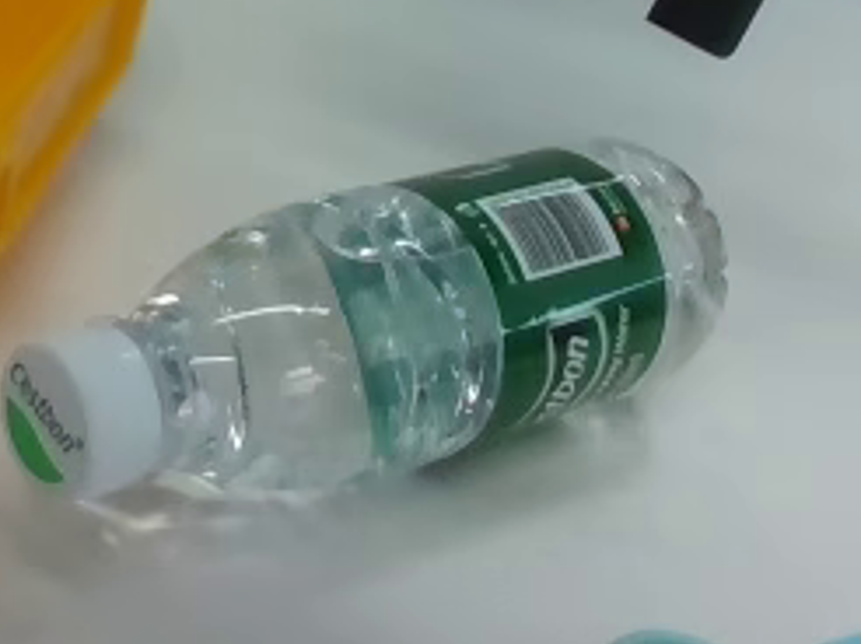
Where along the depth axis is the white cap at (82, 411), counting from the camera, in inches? 15.3 inches
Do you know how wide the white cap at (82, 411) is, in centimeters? 3.0 centimeters
